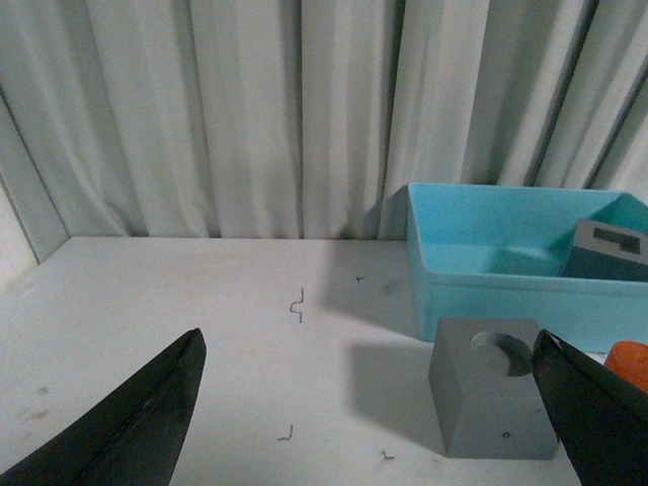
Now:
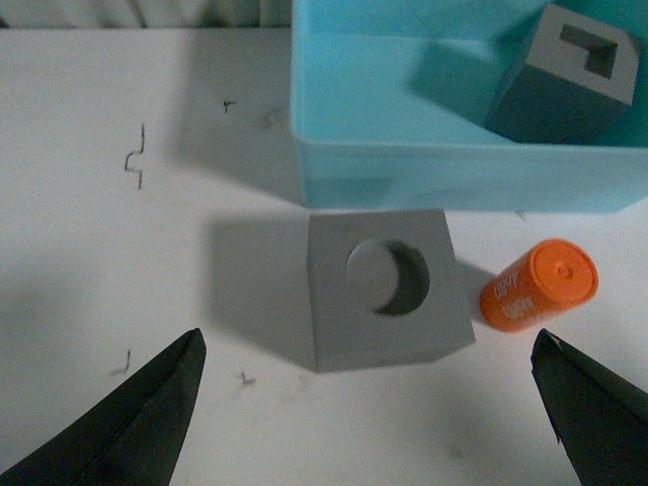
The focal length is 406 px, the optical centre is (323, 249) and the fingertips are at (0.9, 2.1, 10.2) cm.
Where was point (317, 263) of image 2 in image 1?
[449, 341]
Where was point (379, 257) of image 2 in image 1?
[492, 349]
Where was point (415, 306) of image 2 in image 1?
[527, 372]
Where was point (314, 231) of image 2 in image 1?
[442, 326]
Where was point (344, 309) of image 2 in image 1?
[474, 369]
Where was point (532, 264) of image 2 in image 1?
[615, 355]
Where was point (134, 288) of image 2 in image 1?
[296, 383]
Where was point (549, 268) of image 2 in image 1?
[631, 357]
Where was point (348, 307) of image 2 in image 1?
[477, 368]
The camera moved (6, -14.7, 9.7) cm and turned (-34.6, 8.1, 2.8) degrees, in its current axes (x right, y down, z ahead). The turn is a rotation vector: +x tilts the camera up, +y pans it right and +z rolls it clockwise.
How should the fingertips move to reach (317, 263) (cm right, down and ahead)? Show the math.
In image 1: (449, 341)
Lens distortion: small
Without the rotation = (449, 341) rotated by (34.6, -8.1, -2.8) degrees = (390, 82)
Disparity in y = 82 − 263 = -181 px
Pixels from centre = 82 − 249 = -167 px
Depth = (focal length × move down − pixels from centre × move ahead) ÷ disparity = (406 × (-14.7) − (-167) × 9.7) ÷ (-181) = (-5968.2 − (-1619.9)) ÷ (-181) = -4348.3 ÷ (-181) = 24.0 cm
Right of the camera = (x − centre x) × depth ÷ focal length = (317 − 323) × 24.0 ÷ 406 = -0.4 cm
Down from the camera = (y − centre y) × depth ÷ focal length = (263 − 249) × 24.0 ÷ 406 = 0.8 cm
Offset = (right, down, depth) − fingertips = (-0.4, 0.8, 24.0) − (0.9, 2.1, 10.2) = (-1.3, -1.3, 13.8) cm
Is that point where the fingertips would close? no
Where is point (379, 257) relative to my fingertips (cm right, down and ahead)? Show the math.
In image 1: (492, 349)
Lens distortion: small
Without the rotation = (492, 349) rotated by (34.6, -8.1, -2.8) degrees = (431, 89)
Disparity in y = 89 − 257 = -168 px
Pixels from centre = 89 − 249 = -160 px
Depth = (focal length × move down − pixels from centre × move ahead) ÷ disparity = (406 × (-14.7) − (-160) × 9.7) ÷ (-168) = (-5968.2 − (-1552)) ÷ (-168) = -4416.2 ÷ (-168) = 26.3 cm
Right of the camera = (x − centre x) × depth ÷ focal length = (379 − 323) × 26.3 ÷ 406 = 3.6 cm
Down from the camera = (y − centre y) × depth ÷ focal length = (257 − 249) × 26.3 ÷ 406 = 0.5 cm
Offset = (right, down, depth) − fingertips = (3.6, 0.5, 26.3) − (0.9, 2.1, 10.2) = (2.7, -1.6, 16.1) cm
Is that point where the fingertips would close? no
